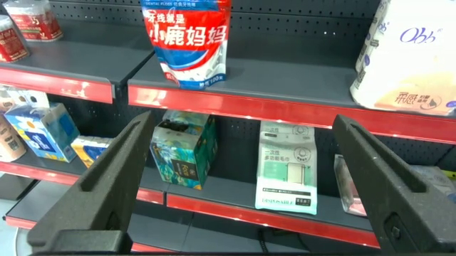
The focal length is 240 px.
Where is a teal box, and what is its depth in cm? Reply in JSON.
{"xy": [43, 124], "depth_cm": 63.0}
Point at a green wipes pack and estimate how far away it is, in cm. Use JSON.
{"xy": [287, 152], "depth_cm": 67.5}
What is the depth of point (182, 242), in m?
0.876
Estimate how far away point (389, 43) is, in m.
0.321
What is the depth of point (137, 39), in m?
0.564
